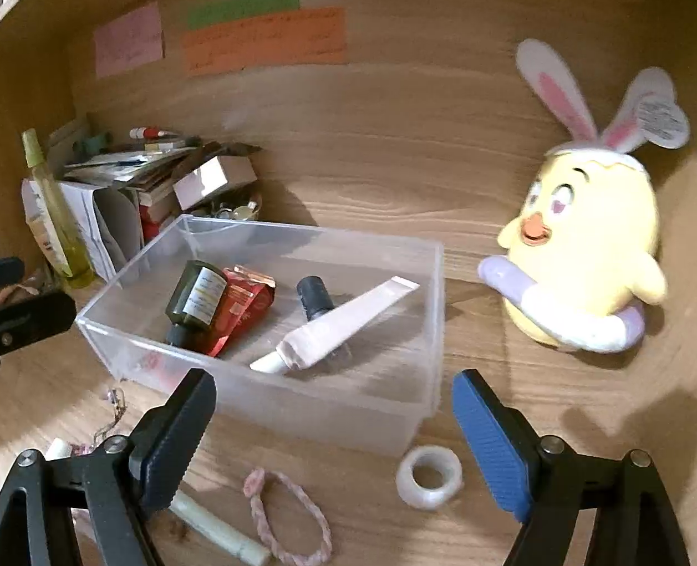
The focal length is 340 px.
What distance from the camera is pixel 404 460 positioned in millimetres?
188

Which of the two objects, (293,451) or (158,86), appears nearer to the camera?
(293,451)

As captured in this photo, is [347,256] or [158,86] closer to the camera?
[347,256]

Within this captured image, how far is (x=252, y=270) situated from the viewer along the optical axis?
1.130ft

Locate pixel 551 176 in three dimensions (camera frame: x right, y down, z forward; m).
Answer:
(0.167, -0.086, 0.235)

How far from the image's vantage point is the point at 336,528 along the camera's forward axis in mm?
171

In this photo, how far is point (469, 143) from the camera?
320 millimetres

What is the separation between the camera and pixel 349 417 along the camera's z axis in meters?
0.183

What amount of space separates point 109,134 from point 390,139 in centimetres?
43.2

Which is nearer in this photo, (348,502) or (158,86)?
(348,502)

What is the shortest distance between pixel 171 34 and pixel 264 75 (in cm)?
14.9

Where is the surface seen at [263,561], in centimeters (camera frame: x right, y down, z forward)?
(-4.6, 15.7, 14.1)

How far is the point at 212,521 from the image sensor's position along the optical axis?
15.6 centimetres

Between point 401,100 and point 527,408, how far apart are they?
0.307 meters

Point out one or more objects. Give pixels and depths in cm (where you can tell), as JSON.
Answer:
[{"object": "dark green bottle", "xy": [196, 297], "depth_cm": 26.0}, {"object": "red packet", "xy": [249, 299], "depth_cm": 29.4}, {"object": "clear plastic bin", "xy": [426, 271]}, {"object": "white cream tube", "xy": [343, 324], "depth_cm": 26.5}, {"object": "yellow bunny-eared plush", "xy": [586, 255], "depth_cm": 20.3}, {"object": "tape roll", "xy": [429, 477], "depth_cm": 19.7}]

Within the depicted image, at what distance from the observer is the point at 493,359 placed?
10.80 inches

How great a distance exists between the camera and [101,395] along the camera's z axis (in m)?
0.235

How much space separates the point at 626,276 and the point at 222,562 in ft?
1.078
